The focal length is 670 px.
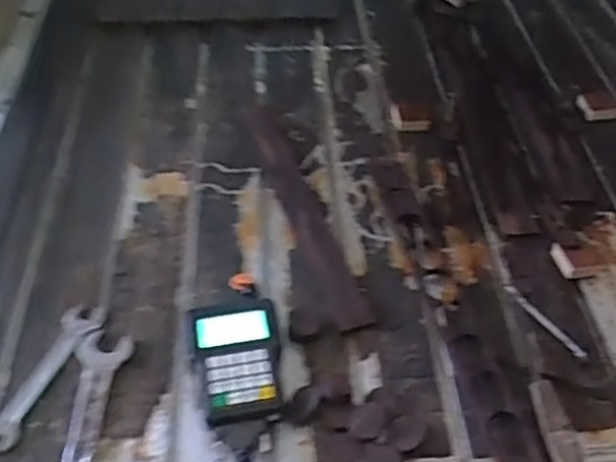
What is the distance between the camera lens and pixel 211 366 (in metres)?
0.729

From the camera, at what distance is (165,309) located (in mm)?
807

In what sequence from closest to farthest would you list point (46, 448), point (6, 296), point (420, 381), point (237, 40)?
point (46, 448), point (420, 381), point (6, 296), point (237, 40)

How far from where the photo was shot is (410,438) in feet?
2.292

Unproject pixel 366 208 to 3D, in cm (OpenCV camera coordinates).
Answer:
(8.2, -3.2, 94.5)

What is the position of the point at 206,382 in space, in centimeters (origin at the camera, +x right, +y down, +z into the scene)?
(-10.9, 16.2, 72.1)

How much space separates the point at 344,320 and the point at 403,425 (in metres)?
0.148

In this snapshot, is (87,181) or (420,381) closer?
(420,381)

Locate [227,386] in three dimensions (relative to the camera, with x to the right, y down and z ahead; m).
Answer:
(-0.086, 0.166, 0.716)

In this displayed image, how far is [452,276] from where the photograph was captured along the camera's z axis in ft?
2.814

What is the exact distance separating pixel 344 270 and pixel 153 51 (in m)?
0.615

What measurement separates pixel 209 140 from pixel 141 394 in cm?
43.3

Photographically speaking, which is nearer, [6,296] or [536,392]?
[536,392]

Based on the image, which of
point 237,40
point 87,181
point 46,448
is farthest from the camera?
point 237,40

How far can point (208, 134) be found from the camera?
1.036 meters

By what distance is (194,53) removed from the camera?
1.194m

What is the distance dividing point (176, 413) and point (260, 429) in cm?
10.1

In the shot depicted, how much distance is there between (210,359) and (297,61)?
0.621 m

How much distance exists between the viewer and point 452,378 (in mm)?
762

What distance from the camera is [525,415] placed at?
0.704 m

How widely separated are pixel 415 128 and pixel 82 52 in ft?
2.060

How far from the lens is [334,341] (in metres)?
0.783

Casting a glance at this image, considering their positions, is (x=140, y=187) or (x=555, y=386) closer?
(x=555, y=386)
